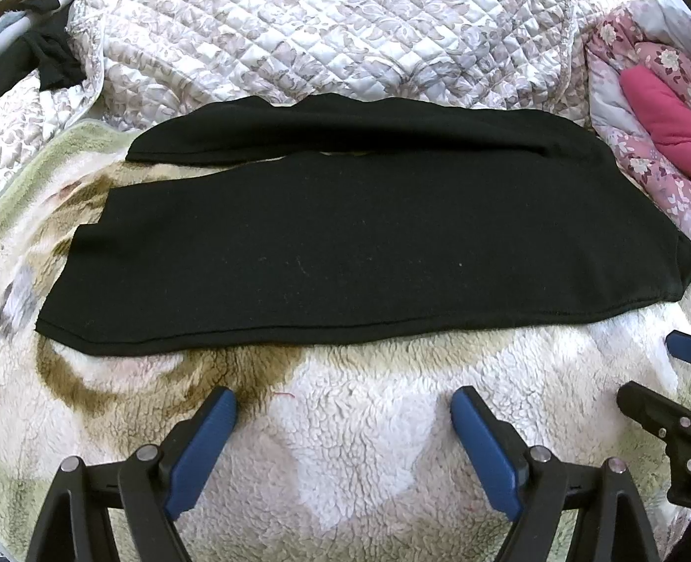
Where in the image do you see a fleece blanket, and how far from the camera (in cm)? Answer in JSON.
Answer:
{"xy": [346, 461], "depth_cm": 9.3}

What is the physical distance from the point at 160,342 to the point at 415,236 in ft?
0.466

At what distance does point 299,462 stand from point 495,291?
11.6 cm

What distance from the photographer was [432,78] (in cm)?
35.9

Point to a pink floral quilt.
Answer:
[663,129]

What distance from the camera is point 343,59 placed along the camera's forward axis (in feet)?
1.110

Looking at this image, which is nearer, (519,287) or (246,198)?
(519,287)

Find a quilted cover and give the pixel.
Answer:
(326,29)

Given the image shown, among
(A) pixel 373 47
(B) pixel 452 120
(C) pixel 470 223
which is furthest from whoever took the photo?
(A) pixel 373 47

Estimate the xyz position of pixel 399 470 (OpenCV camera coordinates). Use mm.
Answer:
(19, 66, 90)

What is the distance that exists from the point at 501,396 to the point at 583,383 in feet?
0.166

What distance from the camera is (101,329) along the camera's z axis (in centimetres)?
12.6

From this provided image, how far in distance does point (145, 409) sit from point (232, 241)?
3.96 inches

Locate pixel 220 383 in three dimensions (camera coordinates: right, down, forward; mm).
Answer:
(-52, 42, 113)

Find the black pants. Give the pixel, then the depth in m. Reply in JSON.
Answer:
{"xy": [361, 243], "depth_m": 0.159}

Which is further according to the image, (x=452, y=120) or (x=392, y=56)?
(x=392, y=56)

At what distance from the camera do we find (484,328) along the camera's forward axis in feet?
0.415

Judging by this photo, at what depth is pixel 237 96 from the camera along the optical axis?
35.1cm

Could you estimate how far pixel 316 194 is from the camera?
192mm

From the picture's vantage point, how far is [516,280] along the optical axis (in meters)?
0.141

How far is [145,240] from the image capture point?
16.6cm
